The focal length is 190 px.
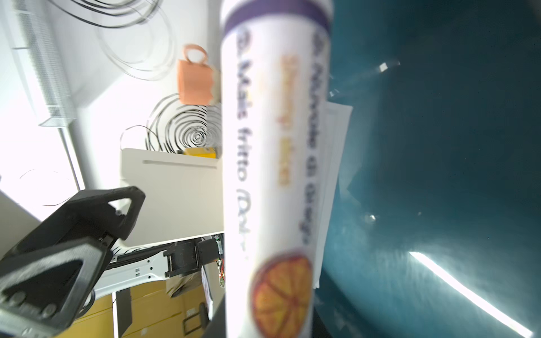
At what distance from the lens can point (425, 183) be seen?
11.6 centimetres

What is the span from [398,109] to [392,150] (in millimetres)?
26

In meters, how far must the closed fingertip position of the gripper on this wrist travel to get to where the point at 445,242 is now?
0.106

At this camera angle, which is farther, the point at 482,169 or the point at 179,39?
the point at 179,39

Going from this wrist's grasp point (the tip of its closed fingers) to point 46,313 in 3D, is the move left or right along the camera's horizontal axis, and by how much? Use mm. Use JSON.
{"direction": "left", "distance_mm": 164}

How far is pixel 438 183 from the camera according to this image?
0.362ft

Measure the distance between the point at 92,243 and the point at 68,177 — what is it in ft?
2.187

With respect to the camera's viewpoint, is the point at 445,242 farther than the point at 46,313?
No

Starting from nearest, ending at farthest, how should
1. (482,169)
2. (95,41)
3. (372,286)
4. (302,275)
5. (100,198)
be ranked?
(302,275), (482,169), (372,286), (100,198), (95,41)

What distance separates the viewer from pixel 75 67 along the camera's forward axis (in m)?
0.500

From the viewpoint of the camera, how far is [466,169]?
99 mm

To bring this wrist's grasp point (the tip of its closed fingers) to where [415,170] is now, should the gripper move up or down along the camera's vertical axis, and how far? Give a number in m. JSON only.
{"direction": "up", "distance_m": 0.050}

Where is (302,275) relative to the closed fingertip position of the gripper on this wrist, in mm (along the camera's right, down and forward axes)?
(10, -21, -39)

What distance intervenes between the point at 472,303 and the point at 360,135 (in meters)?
0.110

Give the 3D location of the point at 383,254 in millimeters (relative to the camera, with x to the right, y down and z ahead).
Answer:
(90, 61, 143)

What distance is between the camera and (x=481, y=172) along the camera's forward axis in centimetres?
9.5

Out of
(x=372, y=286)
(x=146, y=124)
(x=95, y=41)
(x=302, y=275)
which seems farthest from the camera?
(x=146, y=124)

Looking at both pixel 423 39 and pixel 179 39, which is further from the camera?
pixel 179 39

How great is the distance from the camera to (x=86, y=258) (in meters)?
0.138

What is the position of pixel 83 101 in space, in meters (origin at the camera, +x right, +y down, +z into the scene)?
(-0.515, -0.177, 0.535)

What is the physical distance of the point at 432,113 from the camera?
11.0 cm

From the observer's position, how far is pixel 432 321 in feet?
0.391

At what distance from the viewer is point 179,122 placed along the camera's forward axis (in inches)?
26.70

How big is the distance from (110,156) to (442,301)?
31.70 inches

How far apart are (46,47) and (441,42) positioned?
71.4 cm

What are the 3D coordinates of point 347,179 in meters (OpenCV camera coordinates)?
(0.072, 0.009, 0.165)

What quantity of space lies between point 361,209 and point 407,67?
0.099 metres
